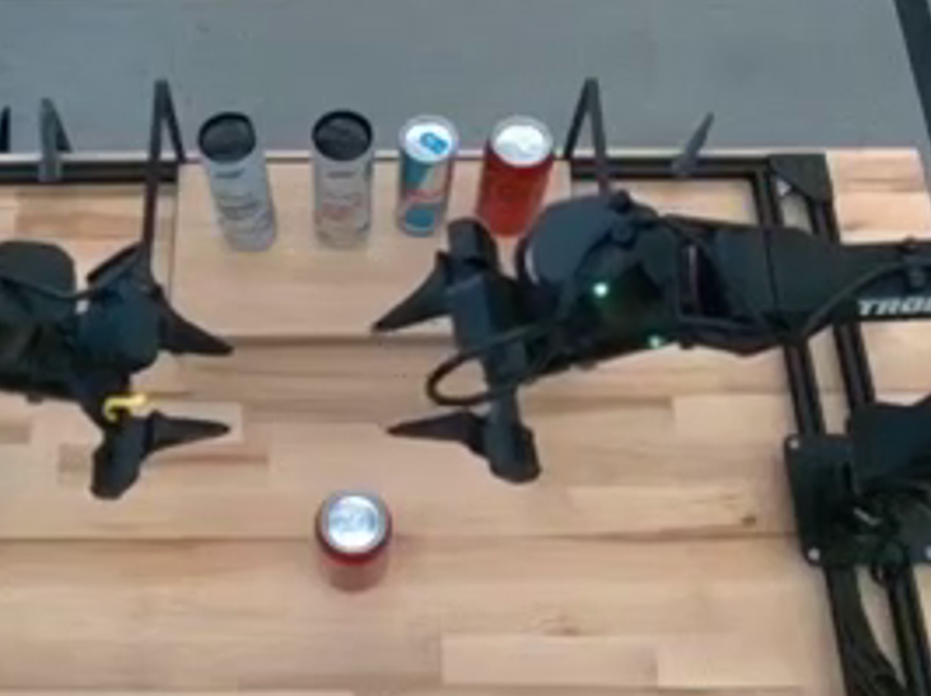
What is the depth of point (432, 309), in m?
0.802
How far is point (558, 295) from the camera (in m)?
0.726
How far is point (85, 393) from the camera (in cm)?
79.2
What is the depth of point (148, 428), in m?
0.791
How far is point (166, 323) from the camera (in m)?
0.841
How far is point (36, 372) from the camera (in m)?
0.770
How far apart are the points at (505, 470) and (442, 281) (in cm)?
13.9
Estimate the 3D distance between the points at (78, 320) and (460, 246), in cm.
27.2
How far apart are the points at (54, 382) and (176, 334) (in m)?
0.111
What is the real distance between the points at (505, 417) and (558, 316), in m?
0.074
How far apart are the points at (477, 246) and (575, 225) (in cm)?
11.8
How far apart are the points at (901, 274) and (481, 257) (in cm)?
25.9
